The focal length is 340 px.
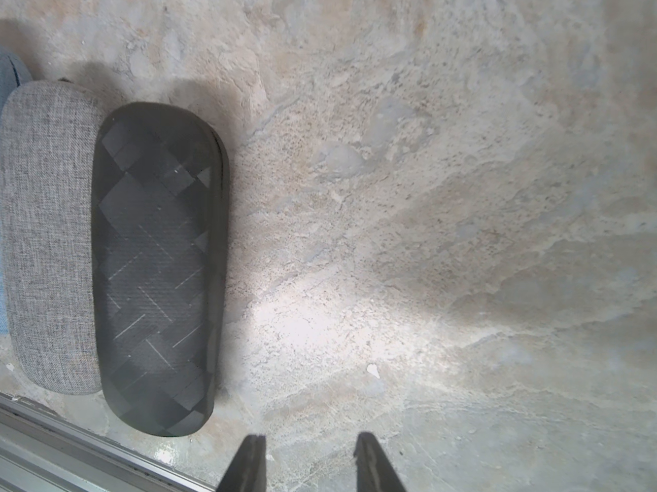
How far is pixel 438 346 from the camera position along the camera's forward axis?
157mm

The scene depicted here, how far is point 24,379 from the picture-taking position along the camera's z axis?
0.247 meters

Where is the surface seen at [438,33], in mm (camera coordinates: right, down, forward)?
(43, -77, 137)

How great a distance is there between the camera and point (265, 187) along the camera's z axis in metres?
0.168

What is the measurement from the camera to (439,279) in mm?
152

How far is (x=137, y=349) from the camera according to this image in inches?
6.31

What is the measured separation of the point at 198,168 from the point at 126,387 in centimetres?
11.0

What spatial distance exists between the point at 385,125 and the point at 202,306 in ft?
0.372

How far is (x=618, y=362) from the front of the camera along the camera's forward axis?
0.139 m

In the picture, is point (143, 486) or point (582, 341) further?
point (143, 486)

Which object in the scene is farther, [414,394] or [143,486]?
[143,486]

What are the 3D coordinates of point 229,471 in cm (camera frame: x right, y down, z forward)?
(-2.3, 4.9, 7.7)

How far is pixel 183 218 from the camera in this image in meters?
0.148

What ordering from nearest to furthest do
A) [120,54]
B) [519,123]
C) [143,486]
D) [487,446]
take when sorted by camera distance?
[519,123]
[487,446]
[120,54]
[143,486]

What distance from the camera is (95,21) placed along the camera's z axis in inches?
7.11

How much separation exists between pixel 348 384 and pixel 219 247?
91 millimetres

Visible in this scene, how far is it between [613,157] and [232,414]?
0.210 m

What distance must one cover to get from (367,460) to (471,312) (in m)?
0.089

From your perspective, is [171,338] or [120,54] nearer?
[171,338]

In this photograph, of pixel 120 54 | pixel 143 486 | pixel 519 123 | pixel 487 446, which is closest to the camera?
pixel 519 123

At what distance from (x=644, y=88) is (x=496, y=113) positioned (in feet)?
0.146

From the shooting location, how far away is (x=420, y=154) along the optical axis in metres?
0.146

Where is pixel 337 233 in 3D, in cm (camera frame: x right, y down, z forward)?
(0.4, -0.5, 16.1)
